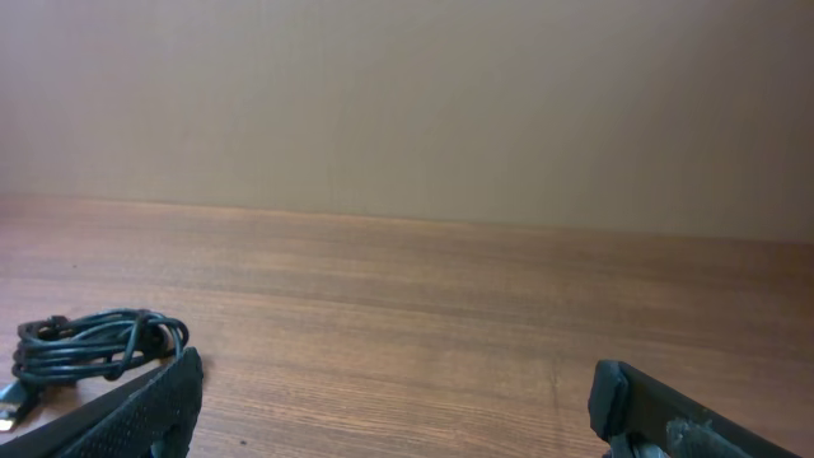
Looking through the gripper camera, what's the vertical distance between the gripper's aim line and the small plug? Down: 17.8 centimeters.
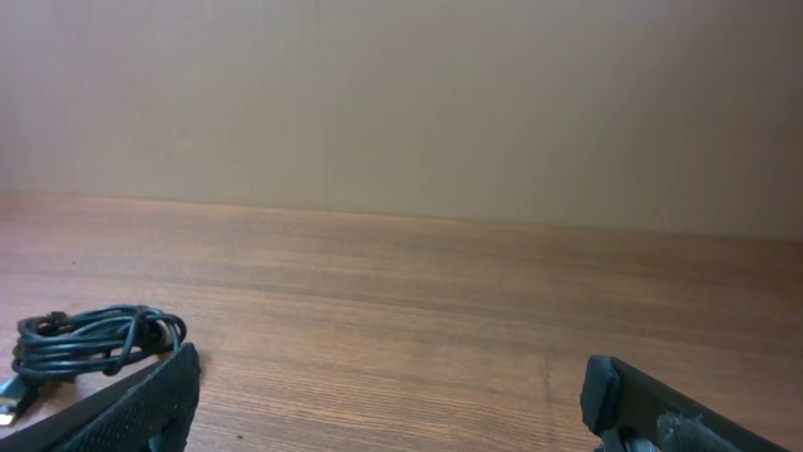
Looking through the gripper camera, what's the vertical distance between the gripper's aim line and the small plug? Down: 17.2 centimeters.
